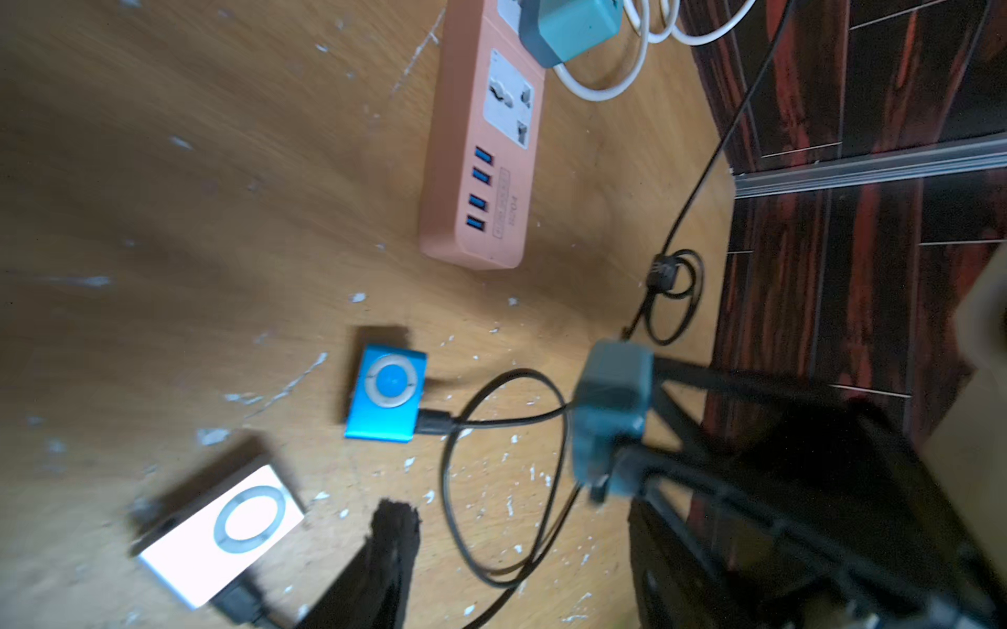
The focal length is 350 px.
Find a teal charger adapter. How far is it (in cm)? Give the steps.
Position in the image: (564, 27)
Opposite edges: (519, 34), (616, 34)
Apparent size = 616 − 519 = 97 px
True size ≈ 4.9 cm
Depth = focal length × true size / apparent size = 350 × 4.9 / 97 = 17.7 cm
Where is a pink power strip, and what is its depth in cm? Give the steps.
Position in the image: (491, 79)
Opposite edges: (431, 126), (536, 139)
Apparent size = √((536 − 431)² + (139 − 126)²) = 106 px
True size ≈ 5.7 cm
Depth = focal length × true size / apparent size = 350 × 5.7 / 106 = 18.8 cm
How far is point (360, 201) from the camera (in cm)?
15.9
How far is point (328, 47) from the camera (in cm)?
14.5
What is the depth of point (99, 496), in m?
0.109
